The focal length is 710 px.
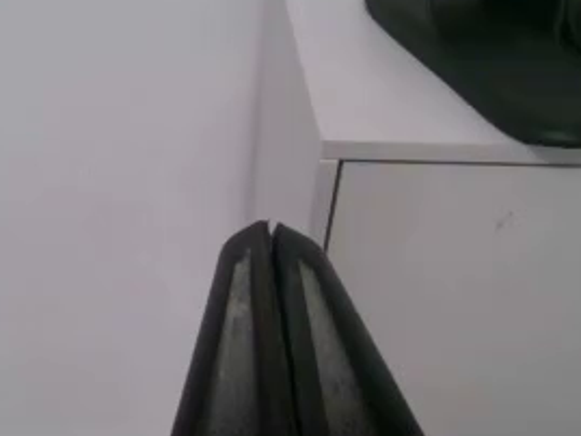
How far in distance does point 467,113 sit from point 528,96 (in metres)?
0.025

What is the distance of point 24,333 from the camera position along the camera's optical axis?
685 millimetres

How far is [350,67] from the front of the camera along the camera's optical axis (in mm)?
350

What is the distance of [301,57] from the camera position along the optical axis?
0.354m

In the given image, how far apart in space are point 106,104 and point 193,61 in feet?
0.255

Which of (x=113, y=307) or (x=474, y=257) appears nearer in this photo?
(x=474, y=257)

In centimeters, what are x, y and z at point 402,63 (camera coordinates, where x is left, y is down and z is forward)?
(-5.4, -7.6, 36.1)

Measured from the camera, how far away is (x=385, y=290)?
1.134 feet

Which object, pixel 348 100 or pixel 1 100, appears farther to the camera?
pixel 1 100

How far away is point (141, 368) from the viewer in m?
0.736

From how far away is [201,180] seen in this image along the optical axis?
1.981 ft

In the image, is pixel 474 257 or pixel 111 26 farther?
pixel 111 26

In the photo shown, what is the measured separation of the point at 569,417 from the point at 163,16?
1.282ft

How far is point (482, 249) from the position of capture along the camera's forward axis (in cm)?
33.9

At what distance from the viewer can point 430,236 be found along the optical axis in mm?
329

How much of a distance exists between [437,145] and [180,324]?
458 millimetres

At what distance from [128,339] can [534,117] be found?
514 mm

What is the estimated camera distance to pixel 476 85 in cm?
32.7

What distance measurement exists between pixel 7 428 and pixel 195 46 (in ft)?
1.700

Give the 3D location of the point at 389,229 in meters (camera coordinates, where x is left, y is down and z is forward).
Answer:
(-0.043, 0.006, 0.322)

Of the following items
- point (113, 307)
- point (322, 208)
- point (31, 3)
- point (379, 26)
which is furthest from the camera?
point (113, 307)

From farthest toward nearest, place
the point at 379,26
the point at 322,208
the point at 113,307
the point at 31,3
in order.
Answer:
the point at 113,307 → the point at 31,3 → the point at 379,26 → the point at 322,208

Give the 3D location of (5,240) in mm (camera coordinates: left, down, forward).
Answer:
(263, 20, 616)
